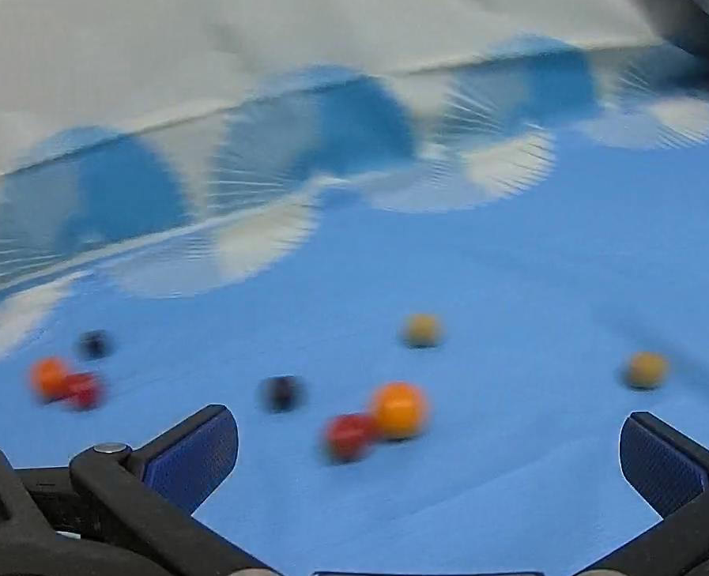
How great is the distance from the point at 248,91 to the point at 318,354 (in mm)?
352

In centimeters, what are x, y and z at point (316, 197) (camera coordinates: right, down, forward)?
(-4.6, -10.8, 70.0)

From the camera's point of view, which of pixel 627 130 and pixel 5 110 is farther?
pixel 627 130

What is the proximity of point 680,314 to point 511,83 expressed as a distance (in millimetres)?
435

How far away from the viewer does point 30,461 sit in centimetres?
42.6

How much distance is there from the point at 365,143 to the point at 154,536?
67.8 cm

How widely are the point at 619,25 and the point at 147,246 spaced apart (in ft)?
2.317

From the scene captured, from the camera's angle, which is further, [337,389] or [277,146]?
[277,146]

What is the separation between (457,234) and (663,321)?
22.9 cm

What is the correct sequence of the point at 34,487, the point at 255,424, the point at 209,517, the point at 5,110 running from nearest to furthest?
1. the point at 34,487
2. the point at 209,517
3. the point at 255,424
4. the point at 5,110

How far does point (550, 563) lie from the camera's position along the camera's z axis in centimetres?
28.3

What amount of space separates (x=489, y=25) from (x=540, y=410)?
0.537 metres

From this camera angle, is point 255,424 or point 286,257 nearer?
point 255,424

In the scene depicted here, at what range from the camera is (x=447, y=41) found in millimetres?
698

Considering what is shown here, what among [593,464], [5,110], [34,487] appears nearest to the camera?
[34,487]

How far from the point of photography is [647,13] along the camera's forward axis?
735 mm

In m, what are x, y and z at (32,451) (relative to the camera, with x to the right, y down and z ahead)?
(-0.277, 0.138, 0.437)

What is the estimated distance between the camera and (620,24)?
73.2 cm

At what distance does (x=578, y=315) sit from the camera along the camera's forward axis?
1.478 ft

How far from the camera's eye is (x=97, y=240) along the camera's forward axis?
667 mm

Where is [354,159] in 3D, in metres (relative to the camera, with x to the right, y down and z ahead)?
(-0.002, -0.158, 0.717)

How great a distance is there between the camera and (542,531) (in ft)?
0.991

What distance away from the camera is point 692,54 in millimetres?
767
